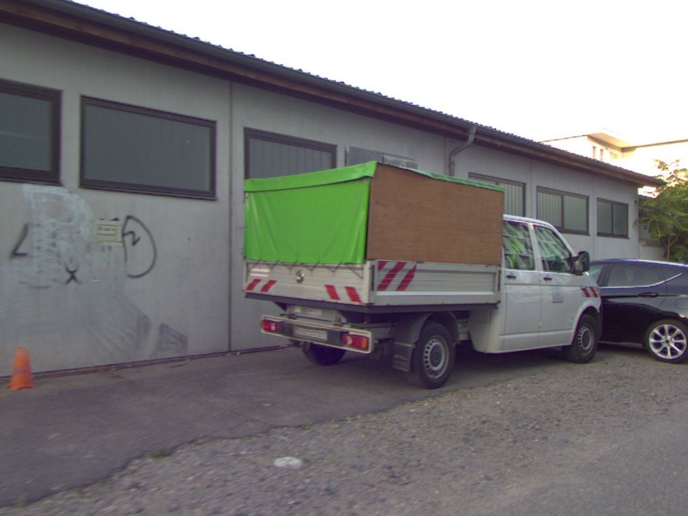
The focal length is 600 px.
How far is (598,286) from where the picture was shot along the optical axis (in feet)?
29.3

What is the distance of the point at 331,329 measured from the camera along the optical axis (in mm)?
6089

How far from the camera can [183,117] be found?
24.6 ft

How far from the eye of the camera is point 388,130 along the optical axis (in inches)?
416

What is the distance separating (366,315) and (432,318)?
1.14m

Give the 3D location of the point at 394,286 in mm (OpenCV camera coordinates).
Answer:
(459, 259, 5754)

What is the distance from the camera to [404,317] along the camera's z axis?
20.4ft

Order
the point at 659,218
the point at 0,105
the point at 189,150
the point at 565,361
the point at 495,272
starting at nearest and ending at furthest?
1. the point at 0,105
2. the point at 495,272
3. the point at 189,150
4. the point at 565,361
5. the point at 659,218

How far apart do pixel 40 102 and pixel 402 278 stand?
13.9 ft

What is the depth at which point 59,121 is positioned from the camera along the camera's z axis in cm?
630

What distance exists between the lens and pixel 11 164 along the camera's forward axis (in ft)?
19.4

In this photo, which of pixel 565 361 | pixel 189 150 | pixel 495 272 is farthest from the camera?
pixel 565 361

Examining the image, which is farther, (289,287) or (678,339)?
(678,339)

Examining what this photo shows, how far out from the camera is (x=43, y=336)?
6136 millimetres

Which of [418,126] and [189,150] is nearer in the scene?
[189,150]

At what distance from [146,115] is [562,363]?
6.27 metres

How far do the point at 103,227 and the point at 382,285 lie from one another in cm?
334

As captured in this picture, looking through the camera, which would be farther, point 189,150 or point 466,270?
point 189,150

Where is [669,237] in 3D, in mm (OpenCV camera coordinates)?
(10310, -637, 20698)

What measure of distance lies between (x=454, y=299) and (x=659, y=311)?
4.51 meters

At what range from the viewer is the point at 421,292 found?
6.01 m

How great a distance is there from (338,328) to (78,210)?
318cm

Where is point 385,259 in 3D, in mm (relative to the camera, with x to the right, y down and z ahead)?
(345, 12, 5333)
